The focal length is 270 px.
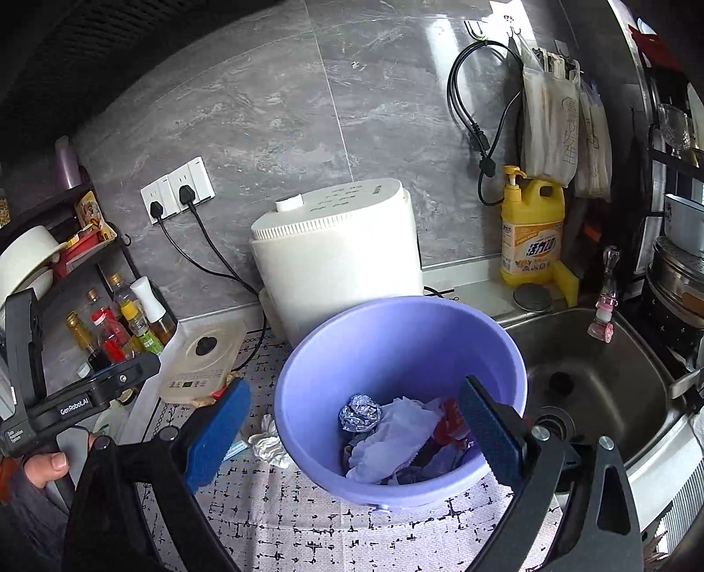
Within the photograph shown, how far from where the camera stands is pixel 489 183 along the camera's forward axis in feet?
1.425

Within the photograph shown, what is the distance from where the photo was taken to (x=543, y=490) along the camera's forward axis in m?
0.043

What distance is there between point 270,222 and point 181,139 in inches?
12.95

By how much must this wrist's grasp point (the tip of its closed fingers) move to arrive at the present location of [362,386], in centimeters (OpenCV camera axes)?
(1.1, 6.3, 17.6)

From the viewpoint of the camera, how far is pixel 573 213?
0.409m

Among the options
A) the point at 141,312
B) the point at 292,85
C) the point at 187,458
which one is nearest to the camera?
the point at 187,458

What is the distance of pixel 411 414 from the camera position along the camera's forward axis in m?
0.242

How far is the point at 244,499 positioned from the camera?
26.2 centimetres

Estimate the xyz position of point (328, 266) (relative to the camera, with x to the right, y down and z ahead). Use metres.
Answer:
(-0.024, -0.036, 0.276)

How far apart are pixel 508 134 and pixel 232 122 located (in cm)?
51.0

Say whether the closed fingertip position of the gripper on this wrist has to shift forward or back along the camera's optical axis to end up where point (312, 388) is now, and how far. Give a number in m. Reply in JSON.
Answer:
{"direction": "forward", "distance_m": 0.116}

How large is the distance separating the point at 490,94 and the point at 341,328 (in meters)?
0.489

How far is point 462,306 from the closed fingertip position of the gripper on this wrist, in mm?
151

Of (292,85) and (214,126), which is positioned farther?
(214,126)

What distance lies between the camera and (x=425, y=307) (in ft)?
0.853

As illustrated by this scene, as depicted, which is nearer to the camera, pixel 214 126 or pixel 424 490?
pixel 424 490

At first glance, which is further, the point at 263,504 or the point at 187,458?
the point at 263,504

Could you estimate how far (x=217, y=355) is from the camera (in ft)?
1.602

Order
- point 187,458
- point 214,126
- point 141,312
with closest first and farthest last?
point 187,458 < point 214,126 < point 141,312

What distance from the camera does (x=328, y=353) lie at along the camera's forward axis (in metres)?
0.264

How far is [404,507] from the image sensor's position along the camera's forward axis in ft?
0.402

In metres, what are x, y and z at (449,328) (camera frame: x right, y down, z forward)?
(0.095, 0.026, 0.251)

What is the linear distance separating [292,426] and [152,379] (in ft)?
1.600

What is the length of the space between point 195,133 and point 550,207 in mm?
679

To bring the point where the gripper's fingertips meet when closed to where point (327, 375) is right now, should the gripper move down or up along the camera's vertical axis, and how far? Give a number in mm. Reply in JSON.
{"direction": "down", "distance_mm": 37}

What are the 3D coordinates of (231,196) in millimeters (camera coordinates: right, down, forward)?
(-228, -199, 450)

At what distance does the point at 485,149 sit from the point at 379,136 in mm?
196
